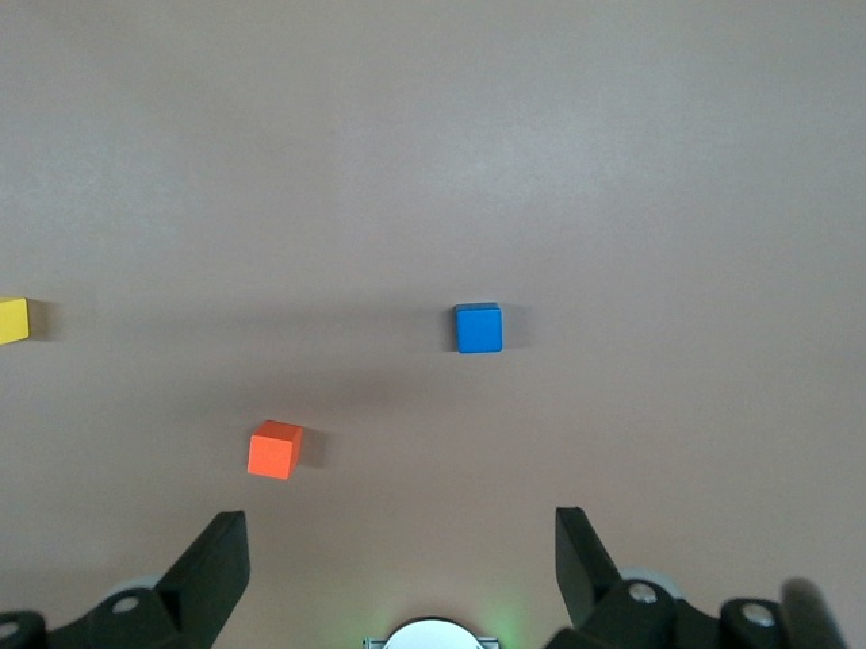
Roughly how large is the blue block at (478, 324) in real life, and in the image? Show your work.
Actual size ≈ 5.5 cm
Edges: (477, 303), (481, 351)
Apparent size = √((481 − 477)² + (351 − 303)²) = 48 px
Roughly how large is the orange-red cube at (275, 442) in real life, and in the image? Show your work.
Actual size ≈ 6.5 cm
Edges: (270, 476), (279, 422)
Apparent size = √((279 − 270)² + (476 − 422)²) = 55 px
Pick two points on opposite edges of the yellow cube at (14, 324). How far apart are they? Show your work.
Actual size ≈ 5.2 cm
Edges: (14, 298), (14, 341)
Apparent size = 341 − 298 = 43 px
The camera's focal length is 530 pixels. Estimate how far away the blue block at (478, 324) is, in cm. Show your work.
Distance from the camera = focal length × actual size ÷ apparent size = 530 × 5.5 ÷ 48 = 60.7 cm
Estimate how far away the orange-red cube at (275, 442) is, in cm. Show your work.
Distance from the camera = focal length × actual size ÷ apparent size = 530 × 6.5 ÷ 55 = 62.6 cm
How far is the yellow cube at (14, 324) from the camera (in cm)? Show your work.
Distance from the camera = focal length × actual size ÷ apparent size = 530 × 5.2 ÷ 43 = 64.1 cm
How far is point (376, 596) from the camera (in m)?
0.71
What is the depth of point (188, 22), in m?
0.57
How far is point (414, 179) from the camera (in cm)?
60.0
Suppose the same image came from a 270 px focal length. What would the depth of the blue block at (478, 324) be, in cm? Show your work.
Distance from the camera = focal length × actual size ÷ apparent size = 270 × 5.5 ÷ 48 = 30.9 cm
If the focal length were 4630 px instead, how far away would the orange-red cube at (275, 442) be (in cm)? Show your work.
Distance from the camera = focal length × actual size ÷ apparent size = 4630 × 6.5 ÷ 55 = 547.2 cm
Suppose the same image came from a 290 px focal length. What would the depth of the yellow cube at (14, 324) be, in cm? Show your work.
Distance from the camera = focal length × actual size ÷ apparent size = 290 × 5.2 ÷ 43 = 35.1 cm
